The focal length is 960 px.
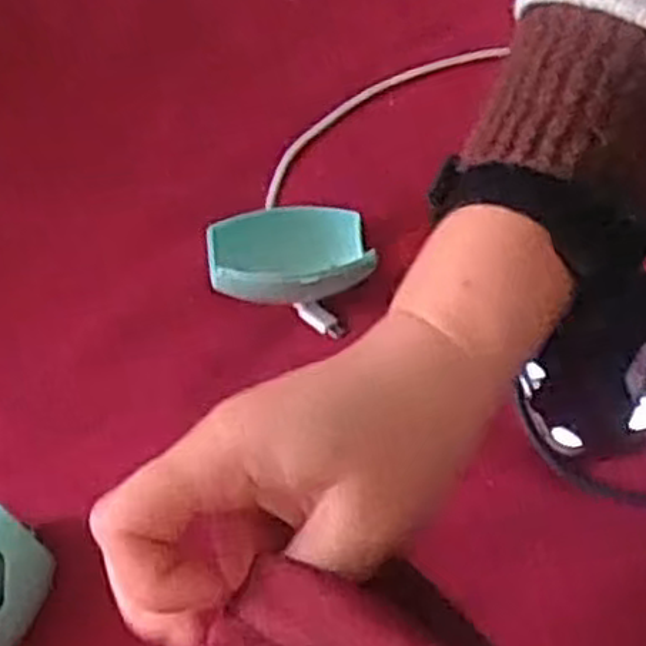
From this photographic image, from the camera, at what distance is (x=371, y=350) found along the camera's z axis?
0.310m

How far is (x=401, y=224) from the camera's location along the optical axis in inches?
21.41

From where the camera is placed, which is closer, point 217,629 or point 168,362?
point 217,629

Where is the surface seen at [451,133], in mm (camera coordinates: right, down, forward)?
(76, -113, 571)

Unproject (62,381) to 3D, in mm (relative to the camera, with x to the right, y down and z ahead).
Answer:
(-141, 32, 514)

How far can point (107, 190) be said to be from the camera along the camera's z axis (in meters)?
0.584

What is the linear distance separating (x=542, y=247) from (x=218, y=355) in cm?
26.5

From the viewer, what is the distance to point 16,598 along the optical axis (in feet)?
1.407

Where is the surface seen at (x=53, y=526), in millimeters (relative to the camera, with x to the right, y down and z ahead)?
(-131, 98, 465)

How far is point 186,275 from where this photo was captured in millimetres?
561

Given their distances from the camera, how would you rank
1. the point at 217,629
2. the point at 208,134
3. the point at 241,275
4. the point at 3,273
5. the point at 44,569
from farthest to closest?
the point at 208,134 > the point at 3,273 > the point at 241,275 > the point at 44,569 > the point at 217,629

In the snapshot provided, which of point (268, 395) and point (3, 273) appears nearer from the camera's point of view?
point (268, 395)

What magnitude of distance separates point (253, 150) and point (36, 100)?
0.156m

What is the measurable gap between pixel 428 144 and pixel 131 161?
7.36 inches

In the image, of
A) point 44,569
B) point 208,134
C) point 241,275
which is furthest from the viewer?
point 208,134

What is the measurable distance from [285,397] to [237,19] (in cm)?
46.4

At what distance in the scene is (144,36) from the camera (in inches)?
26.27

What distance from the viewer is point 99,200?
58.0cm

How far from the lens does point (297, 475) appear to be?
0.914 ft

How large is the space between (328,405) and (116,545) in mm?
74

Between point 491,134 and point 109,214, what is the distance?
0.304m

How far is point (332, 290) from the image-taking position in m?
0.517

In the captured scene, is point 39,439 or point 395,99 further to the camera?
point 395,99
